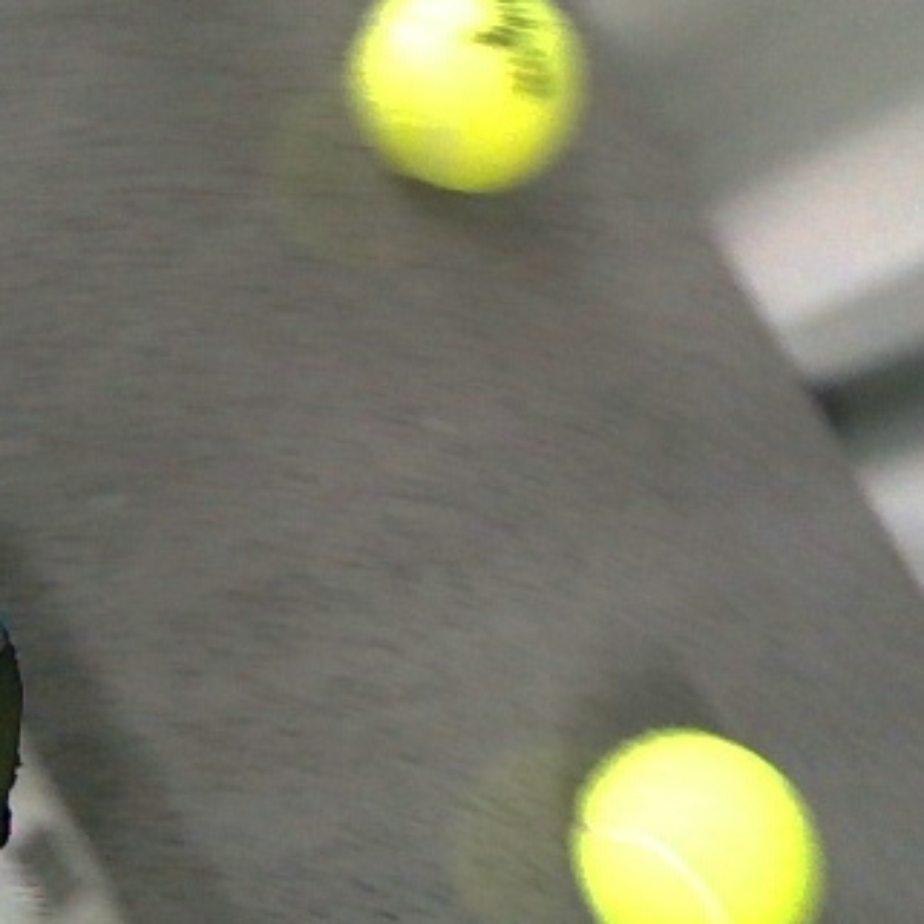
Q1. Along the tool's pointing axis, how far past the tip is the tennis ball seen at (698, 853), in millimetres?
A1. around 125 mm

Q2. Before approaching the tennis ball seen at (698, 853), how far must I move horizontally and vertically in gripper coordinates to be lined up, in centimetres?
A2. right by 7.2 cm; down by 18.1 cm

